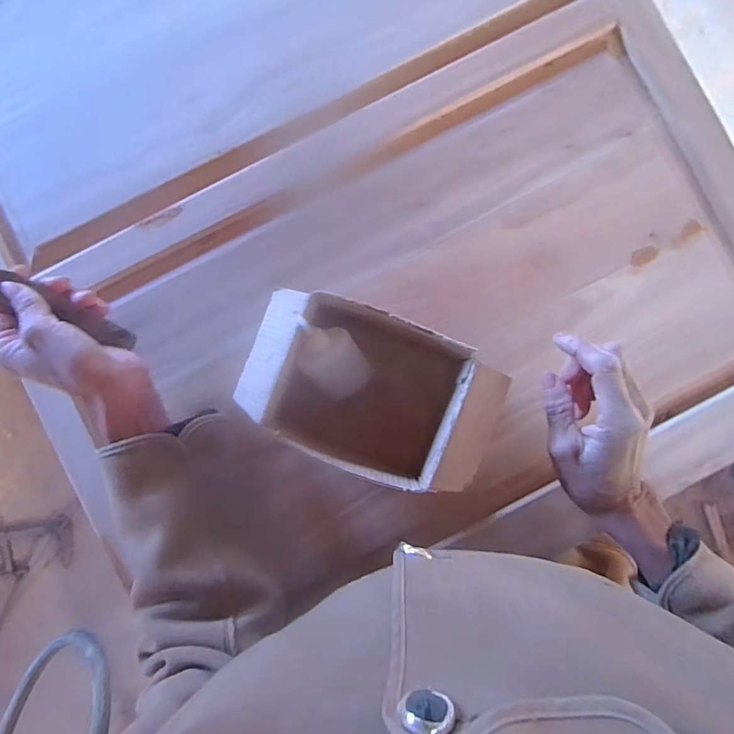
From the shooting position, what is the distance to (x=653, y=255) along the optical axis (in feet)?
1.47

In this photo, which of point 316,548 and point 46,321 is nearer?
point 46,321

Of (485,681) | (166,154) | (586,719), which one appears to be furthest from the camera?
(166,154)

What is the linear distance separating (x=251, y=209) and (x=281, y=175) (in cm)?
4.2

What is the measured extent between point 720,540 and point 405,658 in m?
1.87

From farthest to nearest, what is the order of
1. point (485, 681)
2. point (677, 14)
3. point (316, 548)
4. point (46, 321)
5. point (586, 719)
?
point (677, 14) → point (316, 548) → point (46, 321) → point (485, 681) → point (586, 719)

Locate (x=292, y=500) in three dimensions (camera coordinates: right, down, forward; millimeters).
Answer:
(-66, 117, 423)

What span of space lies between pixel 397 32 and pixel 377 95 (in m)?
0.07

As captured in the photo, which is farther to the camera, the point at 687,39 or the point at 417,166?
the point at 687,39

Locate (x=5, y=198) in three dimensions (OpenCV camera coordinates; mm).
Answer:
(-347, -162, 463)

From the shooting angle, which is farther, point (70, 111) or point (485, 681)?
point (70, 111)

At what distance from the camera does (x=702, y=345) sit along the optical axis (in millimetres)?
446

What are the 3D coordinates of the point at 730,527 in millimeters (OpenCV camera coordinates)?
(1203, 531, 1600)

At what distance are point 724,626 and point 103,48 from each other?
0.71m

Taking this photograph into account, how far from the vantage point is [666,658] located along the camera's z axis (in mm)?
220

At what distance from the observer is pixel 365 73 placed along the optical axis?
0.46 m

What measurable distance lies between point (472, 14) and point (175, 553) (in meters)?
0.55

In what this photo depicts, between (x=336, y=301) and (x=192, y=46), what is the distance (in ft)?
1.07

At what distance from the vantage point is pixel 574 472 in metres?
0.36

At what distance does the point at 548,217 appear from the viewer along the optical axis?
1.475 ft

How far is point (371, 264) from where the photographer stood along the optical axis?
445 mm

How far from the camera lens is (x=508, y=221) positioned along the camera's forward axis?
448 millimetres

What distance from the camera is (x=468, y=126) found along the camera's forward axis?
0.46m
